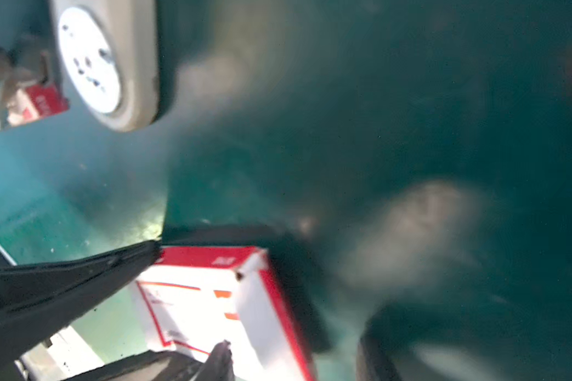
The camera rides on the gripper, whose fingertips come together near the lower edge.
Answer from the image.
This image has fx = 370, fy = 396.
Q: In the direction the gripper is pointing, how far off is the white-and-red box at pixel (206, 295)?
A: 0.5 inches.
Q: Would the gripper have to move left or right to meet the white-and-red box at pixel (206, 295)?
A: Left.
